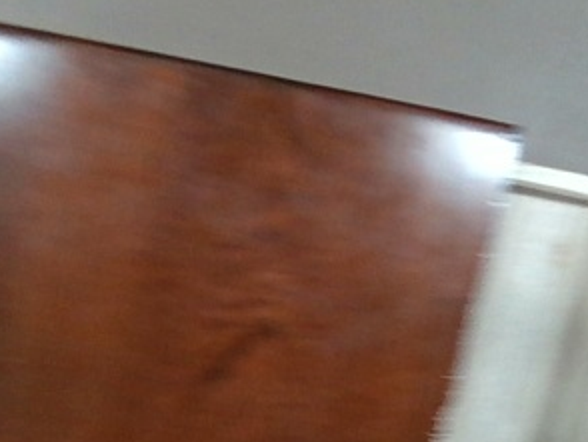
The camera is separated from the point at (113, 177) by 0.359 m.
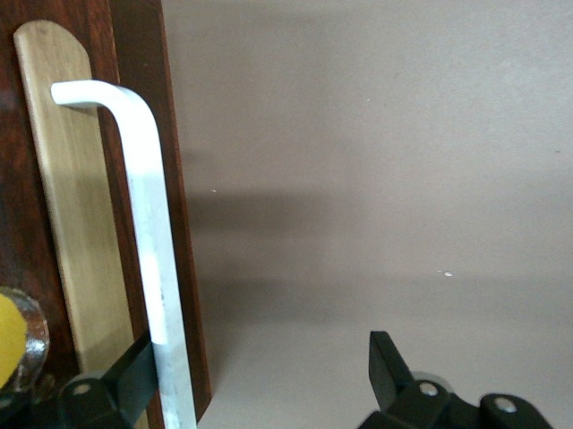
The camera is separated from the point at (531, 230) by 0.237 m.
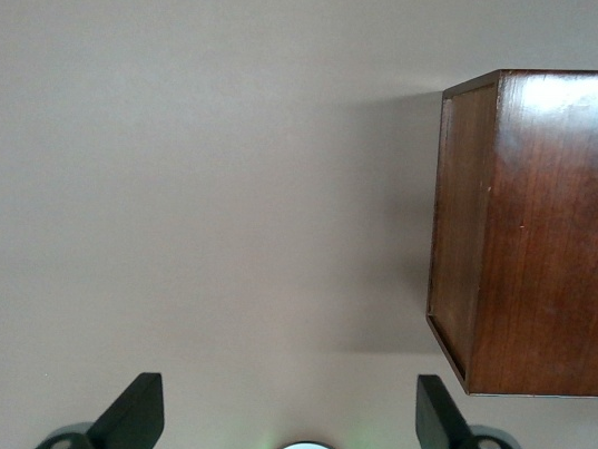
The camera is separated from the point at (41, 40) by 0.631 m.
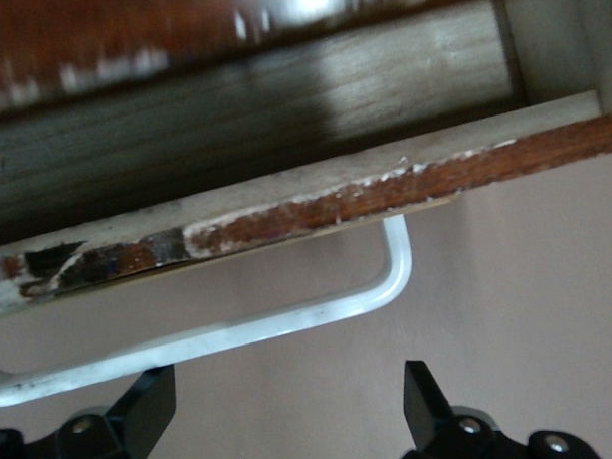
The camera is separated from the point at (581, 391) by 0.289 m.
